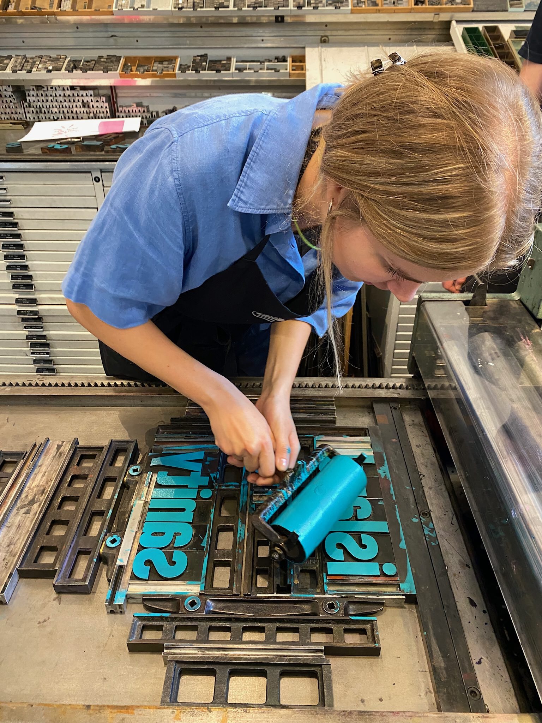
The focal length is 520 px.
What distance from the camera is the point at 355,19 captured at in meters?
2.58

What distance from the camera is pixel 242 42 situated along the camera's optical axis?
2.69 m

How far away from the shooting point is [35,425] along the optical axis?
4.37ft

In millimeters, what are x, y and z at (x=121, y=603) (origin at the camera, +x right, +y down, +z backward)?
(-267, 433, -925)

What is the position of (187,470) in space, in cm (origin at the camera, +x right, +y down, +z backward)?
(-19, 25, -118)

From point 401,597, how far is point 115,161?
217cm

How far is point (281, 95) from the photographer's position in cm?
277

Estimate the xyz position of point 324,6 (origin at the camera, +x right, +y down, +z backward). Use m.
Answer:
(0.26, -1.74, -2.53)

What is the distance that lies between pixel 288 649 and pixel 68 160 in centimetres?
230

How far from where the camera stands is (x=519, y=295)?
1.35 m

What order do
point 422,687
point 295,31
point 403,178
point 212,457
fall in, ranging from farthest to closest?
point 295,31 → point 212,457 → point 422,687 → point 403,178

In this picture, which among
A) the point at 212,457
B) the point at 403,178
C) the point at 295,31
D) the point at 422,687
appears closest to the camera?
the point at 403,178

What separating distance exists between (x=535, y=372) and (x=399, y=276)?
1.60ft

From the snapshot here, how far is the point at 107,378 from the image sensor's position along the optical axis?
1.48m

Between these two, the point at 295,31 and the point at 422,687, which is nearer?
the point at 422,687

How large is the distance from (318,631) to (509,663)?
32 centimetres

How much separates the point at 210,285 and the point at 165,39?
2.24 m

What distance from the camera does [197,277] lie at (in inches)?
41.3

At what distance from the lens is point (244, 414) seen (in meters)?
1.08

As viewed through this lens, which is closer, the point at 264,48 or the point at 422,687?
the point at 422,687

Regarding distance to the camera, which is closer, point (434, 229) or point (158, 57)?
point (434, 229)

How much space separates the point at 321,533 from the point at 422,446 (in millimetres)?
425

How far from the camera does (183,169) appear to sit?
2.89 feet
